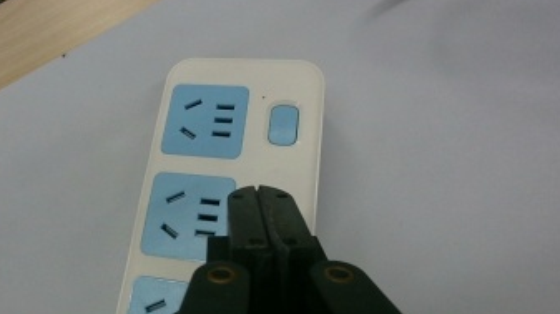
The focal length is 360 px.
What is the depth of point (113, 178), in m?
0.19
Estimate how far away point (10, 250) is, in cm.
18.3
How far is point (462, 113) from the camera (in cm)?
16.9
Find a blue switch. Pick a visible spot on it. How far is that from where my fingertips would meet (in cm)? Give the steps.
Where the fingertips would meet: pixel (258, 215), depth ~ 11.4 cm
Blue switch: pixel (283, 123), depth ~ 14.9 cm
Forward = object depth - fingertip depth = 14.9 - 11.4 = 3.5 cm
Right of the fingertips ~ 1.3 cm
Down from the fingertips ~ -3.5 cm
Distance = sqrt(forward**2 + right**2 + down**2) = sqrt(3.5**2 + 1.3**2 + (-3.5)**2) = 5.1 cm
